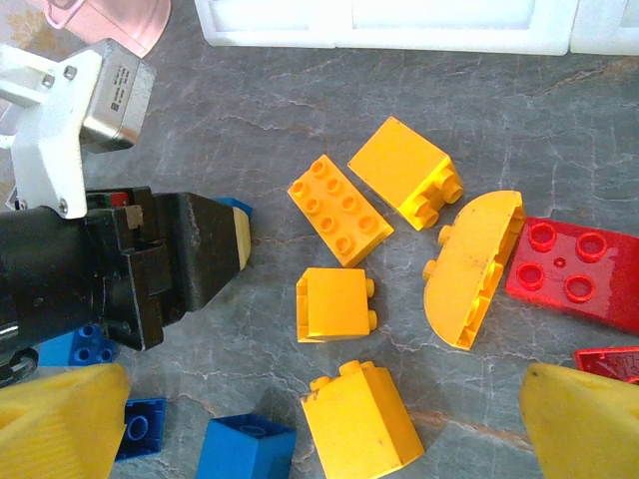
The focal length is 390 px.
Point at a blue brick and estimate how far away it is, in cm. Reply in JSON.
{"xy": [81, 348], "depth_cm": 26.2}
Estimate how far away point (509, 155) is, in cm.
18.5
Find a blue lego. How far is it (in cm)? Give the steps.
Position in the image: (247, 446)
Endpoints: (203, 446), (294, 446)
Size in the image = 294 - 203 = 91 px
Actual size ≈ 4.4 cm
Distance from the camera = focal length · actual size / size in the image = 390 · 4.4 / 91 = 18.9 cm
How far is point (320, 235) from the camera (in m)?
0.214
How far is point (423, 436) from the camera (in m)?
0.168
